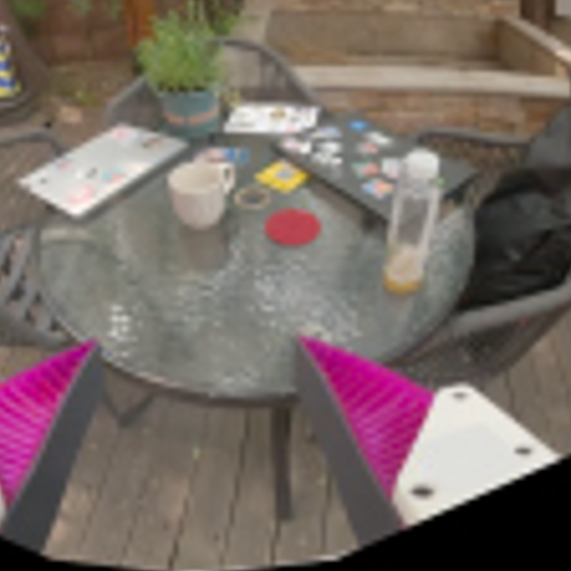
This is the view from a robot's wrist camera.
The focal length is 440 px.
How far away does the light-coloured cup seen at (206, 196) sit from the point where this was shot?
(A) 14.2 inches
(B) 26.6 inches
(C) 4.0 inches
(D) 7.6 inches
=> (B)
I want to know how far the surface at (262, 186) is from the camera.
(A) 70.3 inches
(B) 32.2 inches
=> (B)
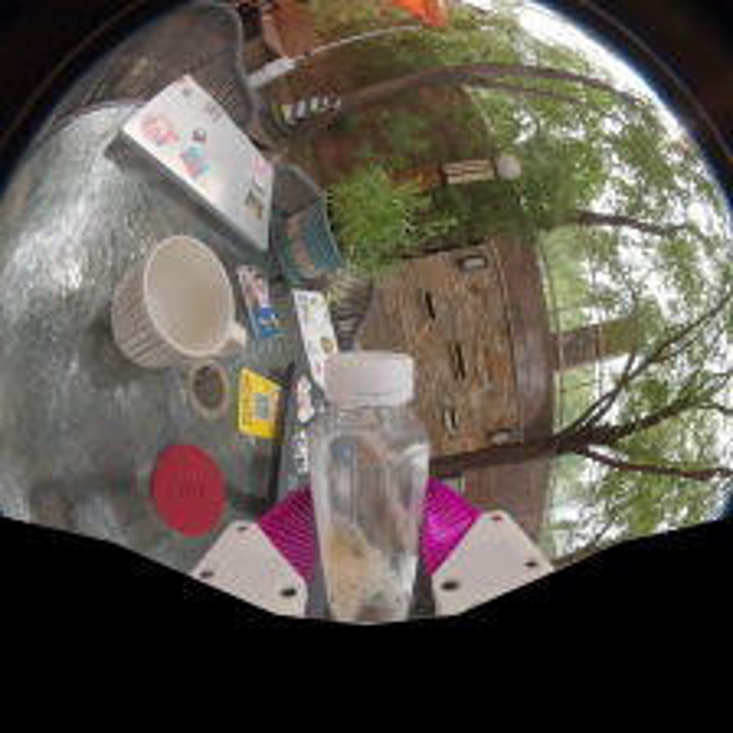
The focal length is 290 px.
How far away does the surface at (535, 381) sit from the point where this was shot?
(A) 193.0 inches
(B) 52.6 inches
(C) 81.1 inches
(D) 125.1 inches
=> (D)
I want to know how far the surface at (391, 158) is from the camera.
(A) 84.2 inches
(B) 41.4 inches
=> (A)
